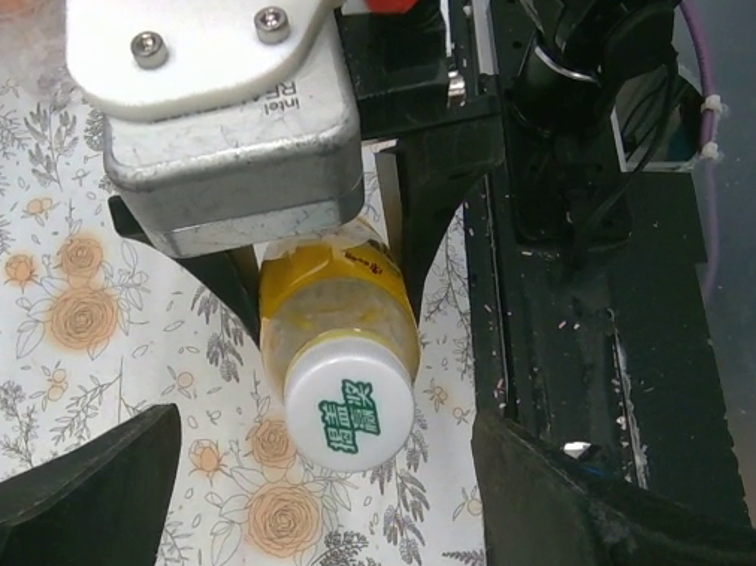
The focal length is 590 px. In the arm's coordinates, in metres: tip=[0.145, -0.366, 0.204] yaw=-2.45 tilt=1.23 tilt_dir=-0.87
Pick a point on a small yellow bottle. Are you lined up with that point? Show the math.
Small yellow bottle: pixel (324, 309)
Spot straight below the gripper: (326, 422)
Gap right in the picture ~ -0.001 m
Gap up in the picture ~ 0.030 m
Picture right, in the arm's axes = (cos(yaw), sin(yaw)) = (cos(-2.45), sin(-2.45)) = (-0.770, -0.638)
Picture up, in the arm's axes = (-sin(yaw), cos(yaw)) = (0.638, -0.770)
Move = gap right * picture right + gap up * picture up = -0.001 * (-0.770, -0.638) + 0.030 * (0.638, -0.770) = (0.020, -0.022) m
New position = tip + move = (0.145, -0.366) + (0.020, -0.022) = (0.165, -0.388) m
Distance to move = sqrt(0.020**2 + (-0.022)**2) = 0.030 m
Lined up (within 0.02 m)? 0.030 >= 0.02, so no
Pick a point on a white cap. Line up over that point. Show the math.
White cap: pixel (348, 390)
Spot straight below the gripper: (326, 422)
Gap right in the picture ~ 0.005 m
Gap up in the picture ~ 0.002 m
Picture right, in the arm's axes = (cos(yaw), sin(yaw)) = (cos(-2.45), sin(-2.45)) = (-0.770, -0.638)
Picture up, in the arm's axes = (-sin(yaw), cos(yaw)) = (0.638, -0.770)
Move = gap right * picture right + gap up * picture up = 0.005 * (-0.770, -0.638) + 0.002 * (0.638, -0.770) = (-0.003, -0.005) m
New position = tip + move = (0.145, -0.366) + (-0.003, -0.005) = (0.142, -0.371) m
Distance to move = sqrt((-0.003)**2 + (-0.005)**2) = 0.006 m
Lined up before the move (within 0.02 m)? 0.006 < 0.02, so yes
